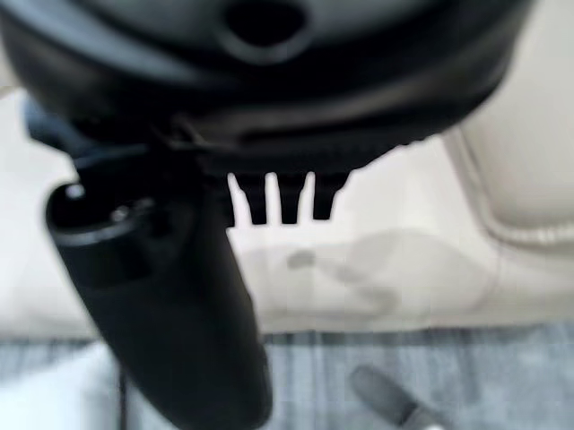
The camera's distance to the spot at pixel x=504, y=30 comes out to 4.8 centimetres.
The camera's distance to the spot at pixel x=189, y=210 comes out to 6.8 centimetres.
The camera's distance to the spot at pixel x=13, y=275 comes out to 33.1 centimetres.
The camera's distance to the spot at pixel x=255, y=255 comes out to 23.9 centimetres.
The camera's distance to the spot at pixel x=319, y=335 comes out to 54.9 centimetres.
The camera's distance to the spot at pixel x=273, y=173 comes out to 7.7 centimetres.
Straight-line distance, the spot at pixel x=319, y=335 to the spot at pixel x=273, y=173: 53.4 centimetres.
